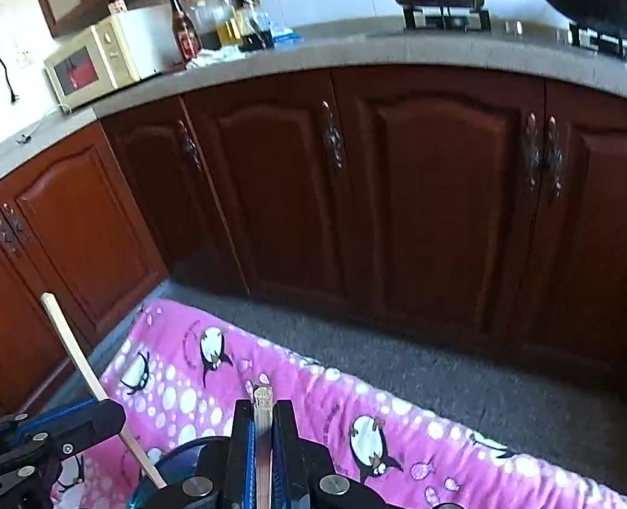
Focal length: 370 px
- the spot at (310, 96) camera distance: 0.722m
- viewer distance to the spot at (449, 250): 0.793m
- distance camera to the spot at (139, 168): 1.077m
- the spot at (498, 371) depth: 0.892m
